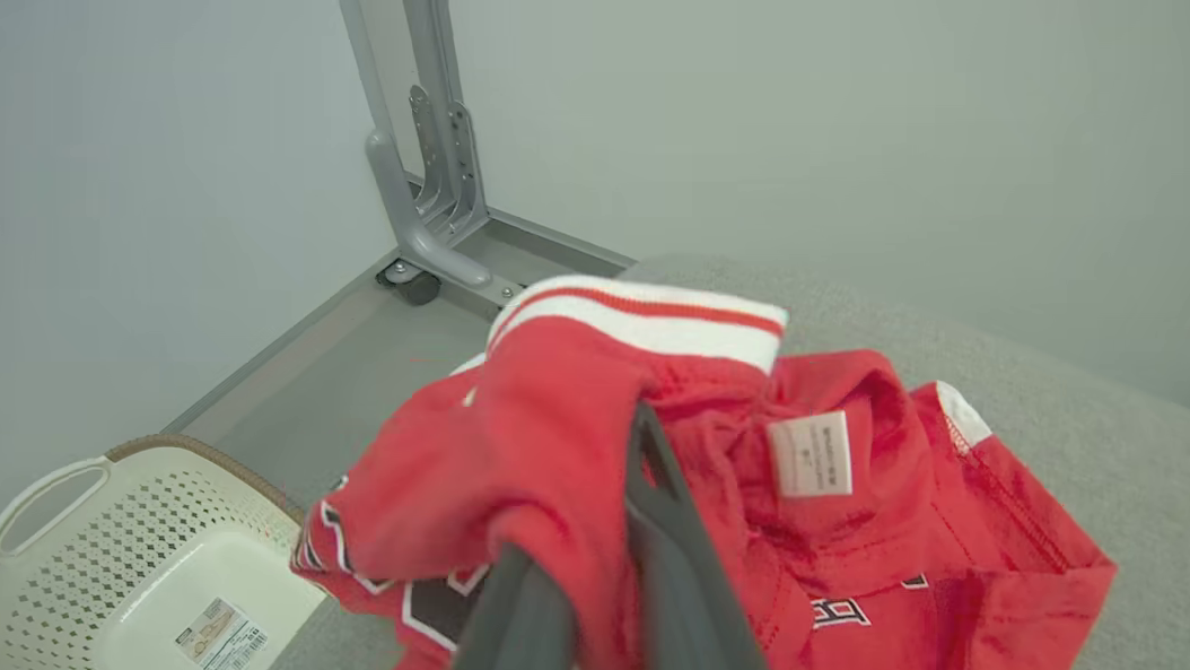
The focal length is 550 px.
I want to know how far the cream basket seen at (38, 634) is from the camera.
472 millimetres
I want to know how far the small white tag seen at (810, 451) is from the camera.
194 millimetres
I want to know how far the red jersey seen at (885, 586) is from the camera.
204 millimetres
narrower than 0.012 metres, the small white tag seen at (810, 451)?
no
